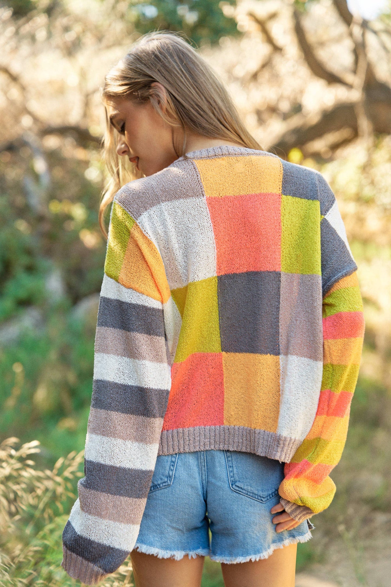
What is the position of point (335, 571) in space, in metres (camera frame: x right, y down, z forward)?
(0.74, 1.46, 2.80)

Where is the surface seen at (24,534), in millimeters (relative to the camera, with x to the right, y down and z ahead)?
(-772, 1091, 2410)

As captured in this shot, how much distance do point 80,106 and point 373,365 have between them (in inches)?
244

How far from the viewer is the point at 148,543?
1.15 meters

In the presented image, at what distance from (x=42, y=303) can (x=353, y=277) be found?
5604mm

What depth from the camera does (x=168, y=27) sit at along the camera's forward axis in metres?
4.93

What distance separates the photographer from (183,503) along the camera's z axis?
1137 mm

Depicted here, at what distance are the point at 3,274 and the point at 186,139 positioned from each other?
6363 millimetres

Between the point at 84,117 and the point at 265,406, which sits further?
the point at 84,117

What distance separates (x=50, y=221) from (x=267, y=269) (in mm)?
6924

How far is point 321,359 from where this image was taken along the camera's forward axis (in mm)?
1186

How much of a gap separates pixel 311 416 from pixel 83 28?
20.5 feet

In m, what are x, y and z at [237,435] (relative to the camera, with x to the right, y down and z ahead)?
(0.09, 0.31, 1.18)

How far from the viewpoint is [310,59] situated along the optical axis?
6824 mm

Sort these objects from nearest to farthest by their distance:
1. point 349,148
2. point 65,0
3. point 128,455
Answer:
point 128,455
point 65,0
point 349,148

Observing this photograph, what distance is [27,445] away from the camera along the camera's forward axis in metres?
1.80

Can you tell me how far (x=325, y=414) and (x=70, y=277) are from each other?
6.46 metres

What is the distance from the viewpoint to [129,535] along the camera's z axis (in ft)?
3.63

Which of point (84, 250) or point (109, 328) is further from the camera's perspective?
point (84, 250)

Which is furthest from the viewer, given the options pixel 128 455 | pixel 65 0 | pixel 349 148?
pixel 349 148

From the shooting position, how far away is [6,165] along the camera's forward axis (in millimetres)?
7938

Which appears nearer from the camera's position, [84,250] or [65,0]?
[65,0]

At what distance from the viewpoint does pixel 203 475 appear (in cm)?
115
